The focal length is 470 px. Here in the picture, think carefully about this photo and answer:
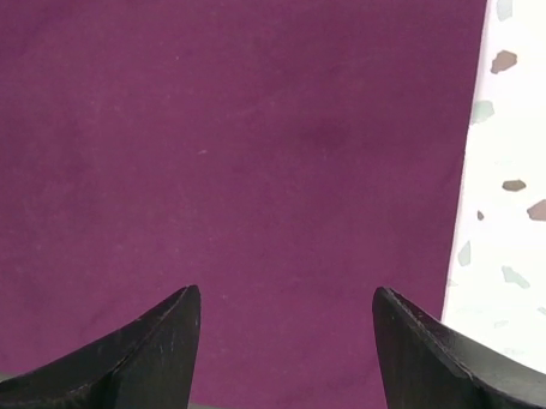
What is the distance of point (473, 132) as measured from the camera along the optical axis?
0.215 meters

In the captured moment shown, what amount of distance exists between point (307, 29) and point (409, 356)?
6.31 inches

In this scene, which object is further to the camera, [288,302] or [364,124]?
[288,302]

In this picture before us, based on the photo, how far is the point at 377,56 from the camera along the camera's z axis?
0.696 feet

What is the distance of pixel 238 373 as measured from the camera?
1.022ft

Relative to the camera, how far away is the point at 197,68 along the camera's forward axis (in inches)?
9.26

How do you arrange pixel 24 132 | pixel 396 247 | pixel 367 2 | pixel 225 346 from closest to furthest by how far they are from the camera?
pixel 367 2
pixel 396 247
pixel 24 132
pixel 225 346

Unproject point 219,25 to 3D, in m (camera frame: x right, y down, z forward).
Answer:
(-0.025, -0.082, 0.224)

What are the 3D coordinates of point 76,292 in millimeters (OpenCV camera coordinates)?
(-132, 59, 317)

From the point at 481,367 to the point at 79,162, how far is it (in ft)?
0.817

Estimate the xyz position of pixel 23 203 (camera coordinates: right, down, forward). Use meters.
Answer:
(-0.154, 0.000, 0.296)

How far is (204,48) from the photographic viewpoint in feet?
0.755

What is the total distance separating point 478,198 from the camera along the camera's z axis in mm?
226

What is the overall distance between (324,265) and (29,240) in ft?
0.631

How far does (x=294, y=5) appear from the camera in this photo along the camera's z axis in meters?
0.213

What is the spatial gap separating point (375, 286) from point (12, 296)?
25.4cm

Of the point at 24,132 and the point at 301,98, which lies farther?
the point at 24,132

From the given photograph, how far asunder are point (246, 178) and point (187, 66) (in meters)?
0.062

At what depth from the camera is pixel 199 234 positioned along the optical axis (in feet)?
0.899

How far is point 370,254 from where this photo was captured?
0.252 meters

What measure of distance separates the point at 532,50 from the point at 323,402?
0.773 ft

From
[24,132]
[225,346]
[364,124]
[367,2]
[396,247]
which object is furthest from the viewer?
[225,346]

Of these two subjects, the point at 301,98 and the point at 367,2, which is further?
the point at 301,98
